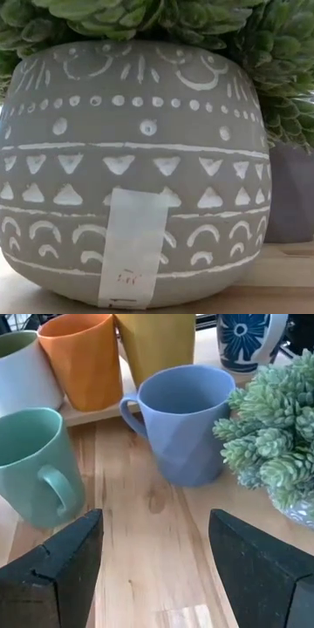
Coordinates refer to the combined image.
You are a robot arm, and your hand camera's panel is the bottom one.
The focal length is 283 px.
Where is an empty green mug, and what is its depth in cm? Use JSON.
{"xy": [24, 463], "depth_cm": 22.8}
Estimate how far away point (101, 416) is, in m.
0.363
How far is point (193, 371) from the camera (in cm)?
28.5
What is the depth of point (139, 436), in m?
0.382
